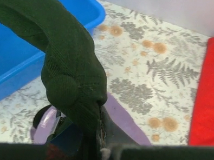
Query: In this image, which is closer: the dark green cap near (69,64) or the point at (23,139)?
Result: dark green cap near (69,64)
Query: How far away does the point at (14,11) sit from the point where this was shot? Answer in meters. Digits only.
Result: 0.104
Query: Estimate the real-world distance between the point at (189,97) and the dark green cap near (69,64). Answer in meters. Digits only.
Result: 0.564
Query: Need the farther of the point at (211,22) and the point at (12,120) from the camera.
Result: point at (211,22)
